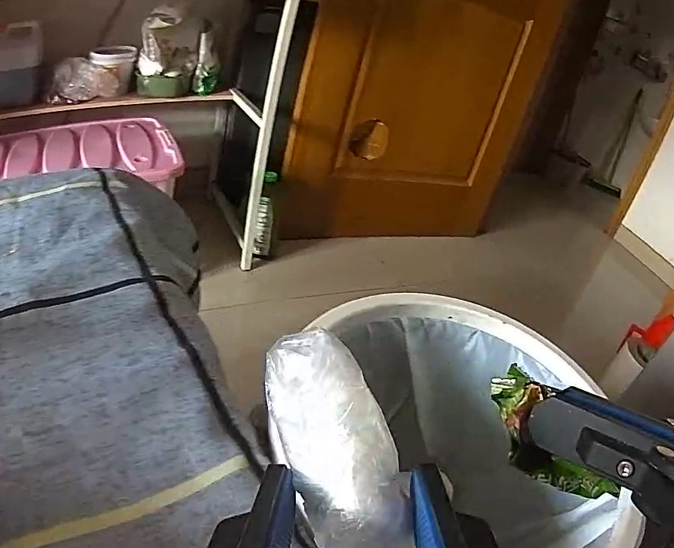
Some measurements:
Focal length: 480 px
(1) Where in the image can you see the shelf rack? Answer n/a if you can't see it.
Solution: (x=264, y=117)
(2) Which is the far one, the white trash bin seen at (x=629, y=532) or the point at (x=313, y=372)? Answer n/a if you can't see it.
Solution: As for the white trash bin seen at (x=629, y=532) and the point at (x=313, y=372), the farther away is the white trash bin seen at (x=629, y=532).
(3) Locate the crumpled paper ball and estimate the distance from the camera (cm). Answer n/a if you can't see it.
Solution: n/a
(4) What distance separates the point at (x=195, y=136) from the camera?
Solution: The range from the camera to the point at (x=195, y=136) is 135.2cm.
